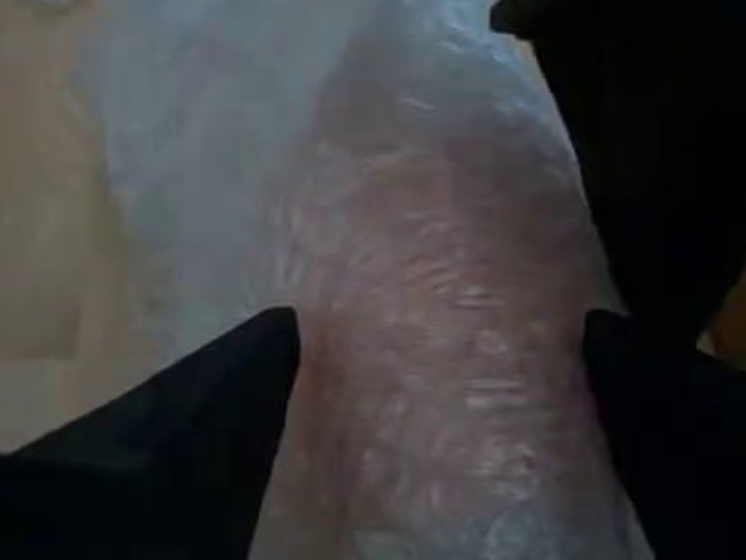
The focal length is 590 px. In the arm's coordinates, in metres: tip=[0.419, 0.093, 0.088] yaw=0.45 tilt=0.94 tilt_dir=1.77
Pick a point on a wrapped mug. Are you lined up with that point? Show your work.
Wrapped mug: at (429, 285)
Spot straight below the gripper: (431, 336)
Offset right in the picture ≈ 0.000 m
Offset up in the picture ≈ 0.010 m
Picture right, in the arm's axes = (cos(yaw), sin(yaw)) = (cos(0.45), sin(0.45)) = (0.900, 0.435)
Picture up, in the arm's axes = (-sin(yaw), cos(yaw)) = (-0.435, 0.900)
Move = offset right * picture right + offset up * picture up = 0.000 * (0.900, 0.435) + 0.010 * (-0.435, 0.900) = (-0.004, 0.009) m
Target = tip + move = (0.419, 0.093) + (-0.004, 0.009) = (0.415, 0.102) m
Length of the move = sqrt((-0.004)^2 + 0.009^2) = 0.010 m
Lined up (within 0.02 m)? 0.010 < 0.02, so yes
